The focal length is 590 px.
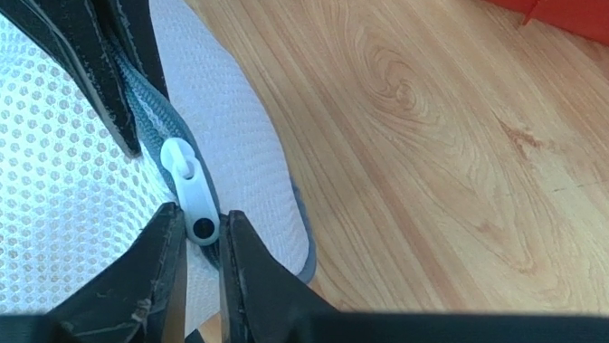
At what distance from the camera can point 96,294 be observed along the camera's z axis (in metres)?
0.086

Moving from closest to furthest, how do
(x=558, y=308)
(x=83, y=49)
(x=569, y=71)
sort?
(x=83, y=49) < (x=558, y=308) < (x=569, y=71)

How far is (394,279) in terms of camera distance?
32.2 centimetres

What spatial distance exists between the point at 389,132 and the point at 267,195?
158 mm

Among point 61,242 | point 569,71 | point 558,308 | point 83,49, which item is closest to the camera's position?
point 83,49

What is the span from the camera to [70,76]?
15.3 cm

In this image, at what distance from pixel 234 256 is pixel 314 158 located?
0.230 metres

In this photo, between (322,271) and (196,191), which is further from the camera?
(322,271)

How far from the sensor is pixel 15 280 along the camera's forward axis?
0.163 m

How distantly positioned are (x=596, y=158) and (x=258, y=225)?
22.1 cm

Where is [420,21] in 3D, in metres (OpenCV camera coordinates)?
(0.065, -0.087, 0.350)

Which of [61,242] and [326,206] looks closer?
[61,242]

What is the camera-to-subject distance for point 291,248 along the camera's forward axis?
0.211 meters

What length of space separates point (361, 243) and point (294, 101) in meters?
0.089

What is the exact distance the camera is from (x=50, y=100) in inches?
6.02

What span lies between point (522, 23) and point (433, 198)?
11.3cm

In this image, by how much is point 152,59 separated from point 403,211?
0.720 feet

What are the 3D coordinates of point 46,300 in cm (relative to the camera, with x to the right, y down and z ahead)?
(-7.8, 3.9, 16.7)

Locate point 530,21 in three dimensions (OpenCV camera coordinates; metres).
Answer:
(0.125, -0.085, 0.349)

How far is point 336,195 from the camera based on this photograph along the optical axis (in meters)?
0.331

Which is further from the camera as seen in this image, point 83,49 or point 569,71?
point 569,71

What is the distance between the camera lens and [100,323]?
0.242 ft

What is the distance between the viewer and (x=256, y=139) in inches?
7.69
